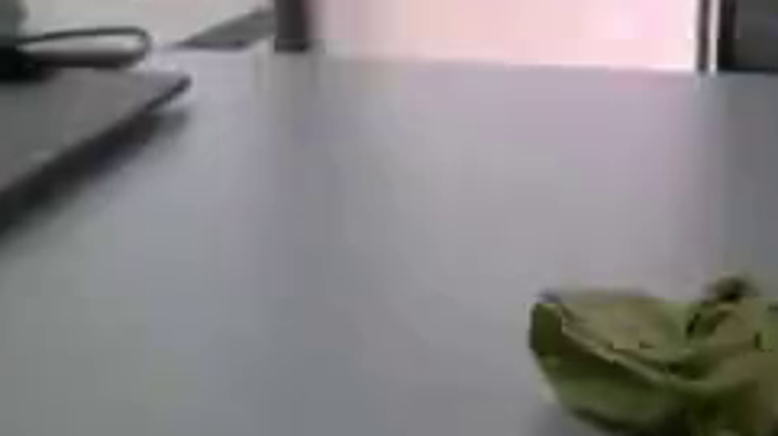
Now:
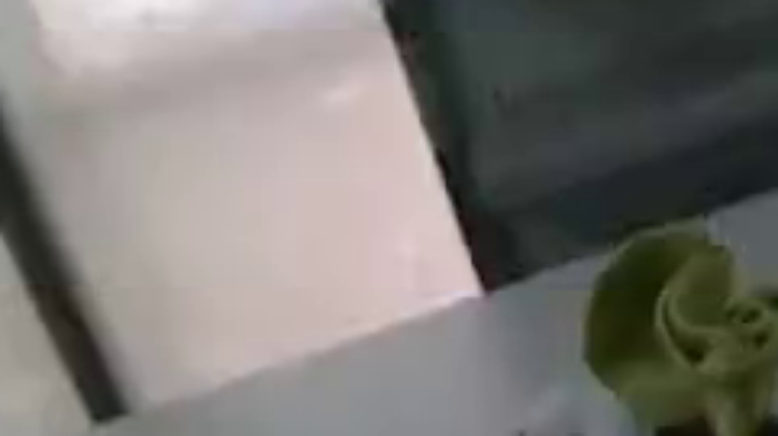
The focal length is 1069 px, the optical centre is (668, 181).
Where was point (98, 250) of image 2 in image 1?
out of view
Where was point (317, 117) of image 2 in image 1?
out of view
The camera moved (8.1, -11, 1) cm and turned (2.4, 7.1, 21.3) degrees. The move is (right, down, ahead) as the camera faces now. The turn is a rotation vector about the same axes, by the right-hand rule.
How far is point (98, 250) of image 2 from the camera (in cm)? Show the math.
In image 1: out of view, so can't triangulate
Estimated depth ~ 167.6 cm
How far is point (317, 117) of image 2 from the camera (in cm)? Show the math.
In image 1: out of view, so can't triangulate
Estimated depth ~ 167.4 cm
